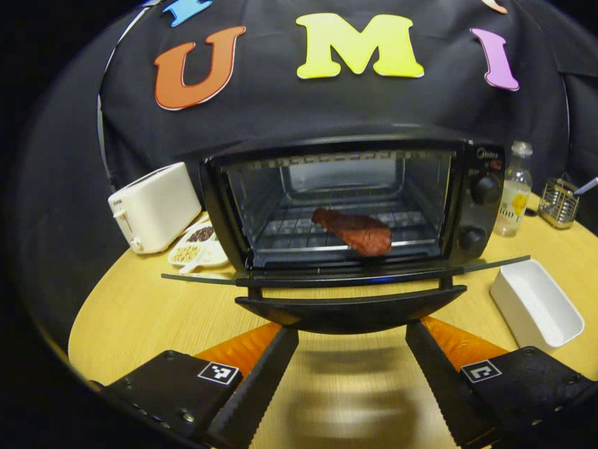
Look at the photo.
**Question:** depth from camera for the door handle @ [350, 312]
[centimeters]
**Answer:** Around 9.5 cm.

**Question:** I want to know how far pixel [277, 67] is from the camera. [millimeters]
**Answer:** 448 mm or so.

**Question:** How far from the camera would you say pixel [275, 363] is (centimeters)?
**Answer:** Estimated at 10.0 cm.

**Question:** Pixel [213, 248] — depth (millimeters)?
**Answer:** Roughly 382 mm from the viewpoint.

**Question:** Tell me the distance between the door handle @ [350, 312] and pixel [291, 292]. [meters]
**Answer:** Somewhere around 0.185 m.

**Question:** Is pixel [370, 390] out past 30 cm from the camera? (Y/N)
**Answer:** N.

